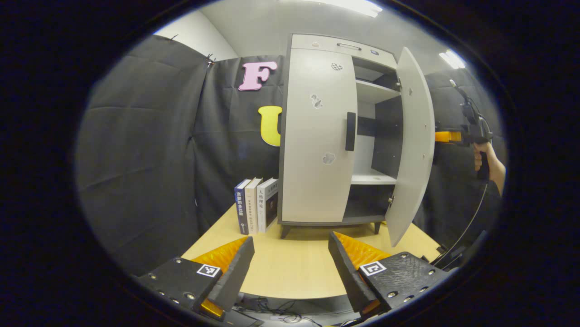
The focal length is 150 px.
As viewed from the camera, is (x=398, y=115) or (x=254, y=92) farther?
(x=254, y=92)

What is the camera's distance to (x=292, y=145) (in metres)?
0.509

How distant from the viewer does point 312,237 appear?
0.633m

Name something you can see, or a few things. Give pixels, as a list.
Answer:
- thin black cable (470,222)

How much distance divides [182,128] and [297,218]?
0.982 meters

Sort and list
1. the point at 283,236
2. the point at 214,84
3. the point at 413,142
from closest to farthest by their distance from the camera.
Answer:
the point at 413,142 → the point at 283,236 → the point at 214,84

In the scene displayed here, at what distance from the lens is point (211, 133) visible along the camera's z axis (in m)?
0.953

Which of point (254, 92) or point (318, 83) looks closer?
point (318, 83)

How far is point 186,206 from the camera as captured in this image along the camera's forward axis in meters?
0.831

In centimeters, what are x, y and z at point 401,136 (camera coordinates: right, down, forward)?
(50.8, -14.9, 50.3)

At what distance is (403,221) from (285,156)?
583 mm

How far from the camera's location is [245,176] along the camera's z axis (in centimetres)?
103.4

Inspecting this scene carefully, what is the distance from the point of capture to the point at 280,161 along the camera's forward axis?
52.6cm

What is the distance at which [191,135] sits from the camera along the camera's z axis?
3.032 feet

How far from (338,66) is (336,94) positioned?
0.160 m

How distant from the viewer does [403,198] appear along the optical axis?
1.506 ft

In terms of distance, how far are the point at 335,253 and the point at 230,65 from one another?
4.524 ft

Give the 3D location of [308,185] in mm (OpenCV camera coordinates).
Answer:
(72, 87, 541)
